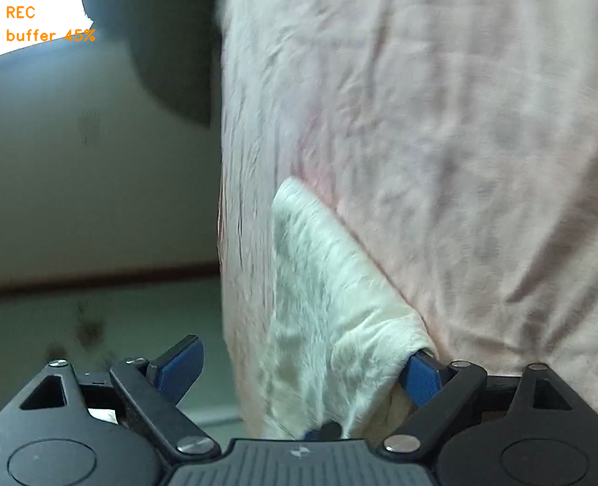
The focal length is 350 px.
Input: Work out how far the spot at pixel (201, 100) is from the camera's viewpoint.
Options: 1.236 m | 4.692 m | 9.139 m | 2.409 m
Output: 1.236 m
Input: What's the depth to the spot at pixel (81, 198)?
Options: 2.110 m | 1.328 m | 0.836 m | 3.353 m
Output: 1.328 m
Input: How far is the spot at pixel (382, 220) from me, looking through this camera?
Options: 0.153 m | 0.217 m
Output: 0.153 m
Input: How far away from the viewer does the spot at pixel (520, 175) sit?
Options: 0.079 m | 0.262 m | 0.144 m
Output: 0.079 m
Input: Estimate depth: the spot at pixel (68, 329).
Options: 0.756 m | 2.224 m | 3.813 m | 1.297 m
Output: 1.297 m
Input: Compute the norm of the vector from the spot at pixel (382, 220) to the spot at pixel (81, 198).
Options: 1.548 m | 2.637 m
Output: 1.548 m
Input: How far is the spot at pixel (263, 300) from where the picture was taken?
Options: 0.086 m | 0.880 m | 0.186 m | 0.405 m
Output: 0.405 m
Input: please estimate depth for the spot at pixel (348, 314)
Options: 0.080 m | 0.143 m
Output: 0.143 m
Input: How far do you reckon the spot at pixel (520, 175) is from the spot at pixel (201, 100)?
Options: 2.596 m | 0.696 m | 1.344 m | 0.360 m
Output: 1.344 m
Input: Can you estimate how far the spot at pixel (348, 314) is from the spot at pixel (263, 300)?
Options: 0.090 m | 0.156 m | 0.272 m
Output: 0.272 m
